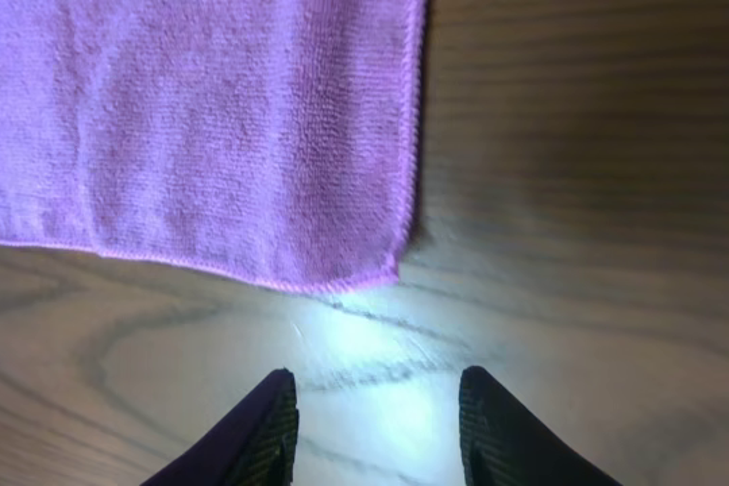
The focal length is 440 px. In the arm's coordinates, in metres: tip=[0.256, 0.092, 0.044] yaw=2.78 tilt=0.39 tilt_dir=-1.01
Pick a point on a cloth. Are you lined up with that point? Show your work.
Cloth: pixel (180, 132)
Spot straight below the gripper: (427, 310)
Offset right in the picture ≈ -0.096 m
Offset up in the picture ≈ 0.060 m
Picture right, in the arm's axes = (cos(yaw), sin(yaw)) = (cos(2.78), sin(2.78)) = (-0.935, 0.354)
Picture up, in the arm's axes = (-sin(yaw), cos(yaw)) = (-0.354, -0.935)
Move = offset right * picture right + offset up * picture up = -0.096 * (-0.935, 0.354) + 0.060 * (-0.354, -0.935) = (0.069, -0.090) m
New position = tip + move = (0.256, 0.092) + (0.069, -0.090) = (0.325, 0.002) m
Length of the move = sqrt(0.069^2 + (-0.090)^2) = 0.113 m
Lined up (within 0.02 m)? 0.113 >= 0.02, so no
